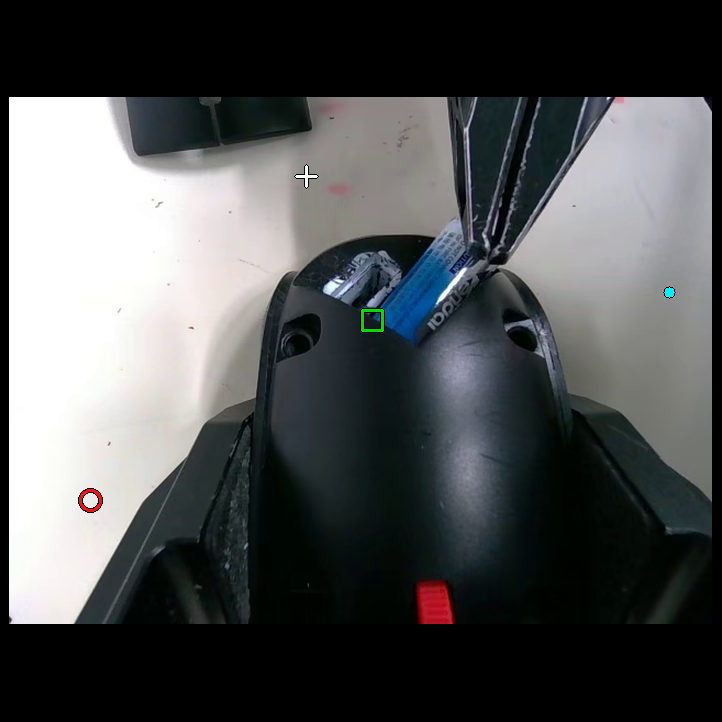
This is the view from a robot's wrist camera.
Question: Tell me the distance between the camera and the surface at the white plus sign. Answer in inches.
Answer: About 4.9 inches.

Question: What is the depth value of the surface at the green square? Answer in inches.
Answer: About 3.3 inches.

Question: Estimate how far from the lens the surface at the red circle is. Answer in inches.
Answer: About 3.6 inches.

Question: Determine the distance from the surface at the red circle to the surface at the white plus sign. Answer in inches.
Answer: About 3.9 inches.

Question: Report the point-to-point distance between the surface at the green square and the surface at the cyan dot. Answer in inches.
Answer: About 3.6 inches.

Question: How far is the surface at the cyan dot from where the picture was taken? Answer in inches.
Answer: About 4.6 inches.

